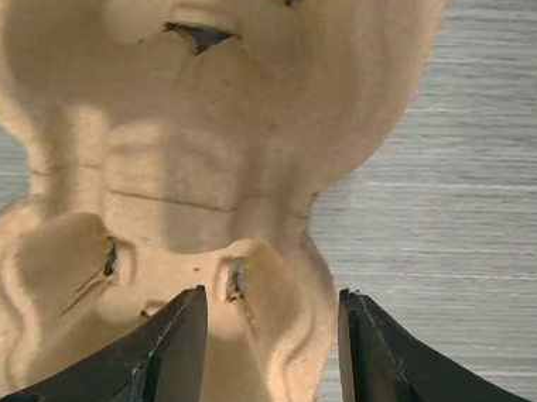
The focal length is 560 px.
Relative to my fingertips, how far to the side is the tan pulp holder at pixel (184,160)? 2.1 cm left, approximately.
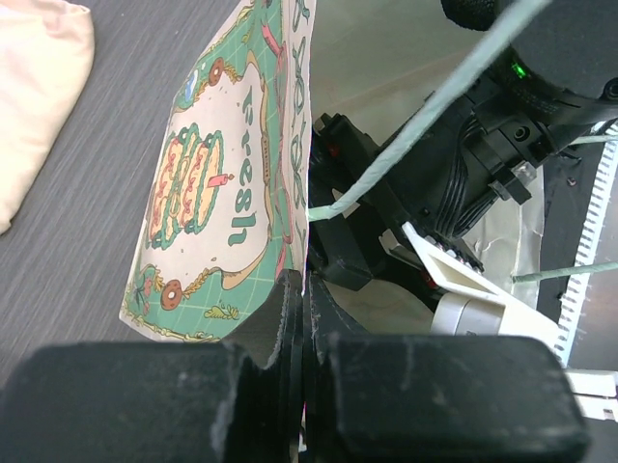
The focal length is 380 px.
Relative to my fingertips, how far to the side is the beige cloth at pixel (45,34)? 27.0 cm left, approximately.
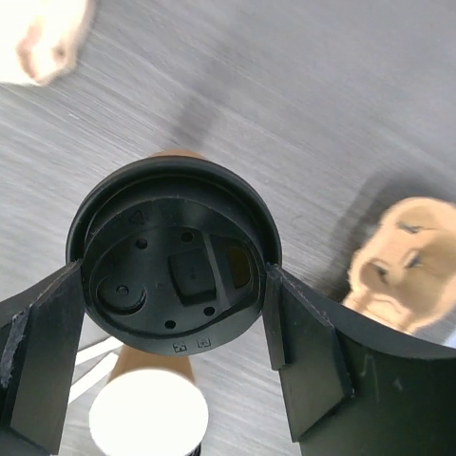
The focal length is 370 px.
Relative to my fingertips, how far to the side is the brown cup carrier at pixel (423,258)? 22.5 cm right, approximately.
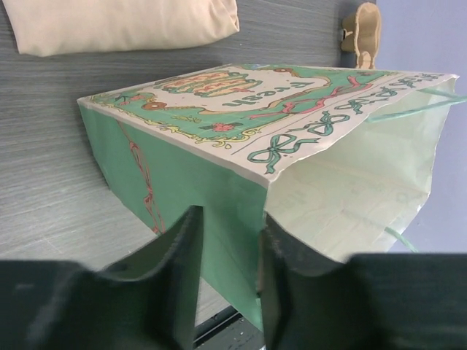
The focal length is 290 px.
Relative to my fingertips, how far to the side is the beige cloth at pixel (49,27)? 16.1 cm left, approximately.
